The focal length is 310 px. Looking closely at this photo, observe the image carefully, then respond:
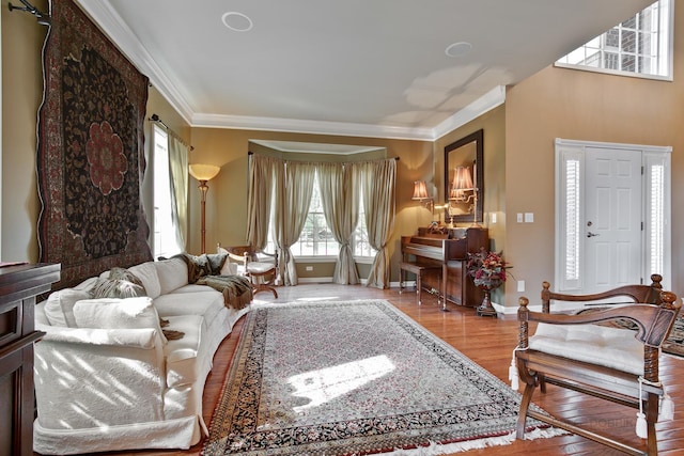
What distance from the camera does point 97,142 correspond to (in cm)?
231

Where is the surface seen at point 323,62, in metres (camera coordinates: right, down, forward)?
(-0.20, -1.75, 3.29)

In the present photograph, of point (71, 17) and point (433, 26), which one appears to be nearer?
point (71, 17)

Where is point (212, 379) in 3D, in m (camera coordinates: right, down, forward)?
(-0.93, 1.09, 2.24)

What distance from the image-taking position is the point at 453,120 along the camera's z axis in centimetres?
485

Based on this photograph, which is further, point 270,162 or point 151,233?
point 270,162

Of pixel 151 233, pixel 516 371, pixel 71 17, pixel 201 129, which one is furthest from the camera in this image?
pixel 201 129

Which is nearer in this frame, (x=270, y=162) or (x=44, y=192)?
(x=44, y=192)

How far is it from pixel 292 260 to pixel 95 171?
143 inches

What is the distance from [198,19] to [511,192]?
372 cm

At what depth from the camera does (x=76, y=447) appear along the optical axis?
1507 mm

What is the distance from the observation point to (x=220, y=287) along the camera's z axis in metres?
3.09

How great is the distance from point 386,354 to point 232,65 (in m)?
3.30

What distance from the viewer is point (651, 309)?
1252 millimetres

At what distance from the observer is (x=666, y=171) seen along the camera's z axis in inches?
169

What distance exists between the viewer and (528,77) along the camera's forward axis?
3678 millimetres

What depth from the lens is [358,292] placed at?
5082 mm

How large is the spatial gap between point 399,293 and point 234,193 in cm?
310

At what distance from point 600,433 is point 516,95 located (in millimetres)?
3622

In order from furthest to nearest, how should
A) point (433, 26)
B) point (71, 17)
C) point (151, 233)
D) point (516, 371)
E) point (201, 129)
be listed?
1. point (201, 129)
2. point (151, 233)
3. point (433, 26)
4. point (71, 17)
5. point (516, 371)

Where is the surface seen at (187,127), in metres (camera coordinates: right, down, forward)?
(-2.30, -1.50, 4.65)

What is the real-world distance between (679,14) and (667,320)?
19.0 feet

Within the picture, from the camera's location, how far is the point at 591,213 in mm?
4086
